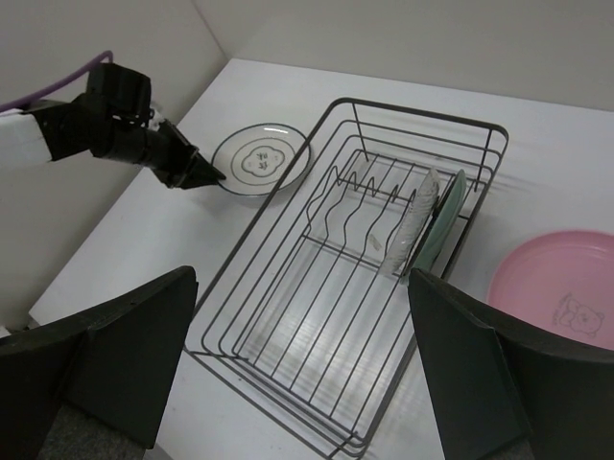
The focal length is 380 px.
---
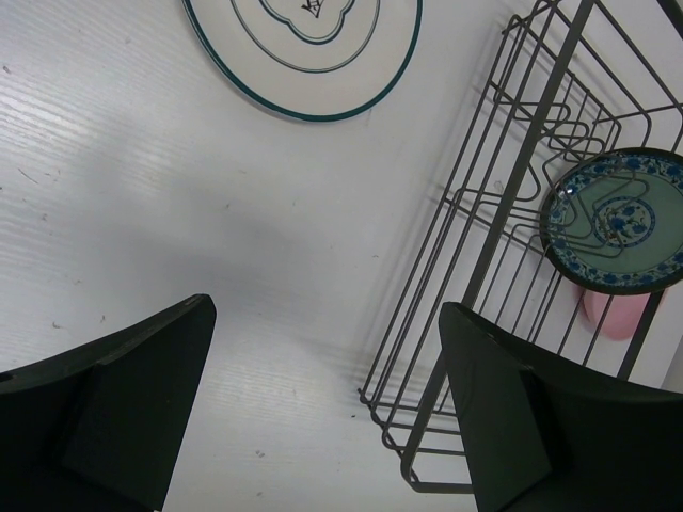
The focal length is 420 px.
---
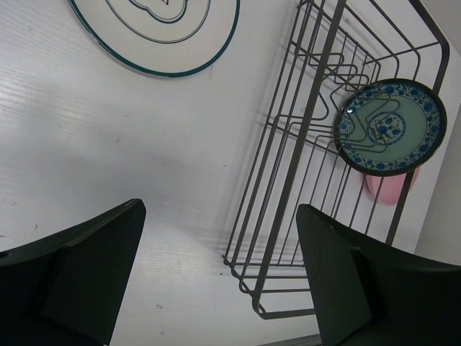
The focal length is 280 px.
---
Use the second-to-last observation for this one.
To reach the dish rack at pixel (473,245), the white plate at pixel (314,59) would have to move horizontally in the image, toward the right.
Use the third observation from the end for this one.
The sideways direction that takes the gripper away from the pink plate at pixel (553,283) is left.
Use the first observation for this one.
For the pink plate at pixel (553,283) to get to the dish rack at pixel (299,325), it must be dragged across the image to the left.
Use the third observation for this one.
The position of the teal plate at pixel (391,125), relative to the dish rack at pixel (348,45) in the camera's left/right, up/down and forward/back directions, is 2.1 in to the right, 5.3 in down and 1.1 in back.
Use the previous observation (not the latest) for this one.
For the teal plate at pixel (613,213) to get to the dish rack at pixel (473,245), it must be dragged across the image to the left.
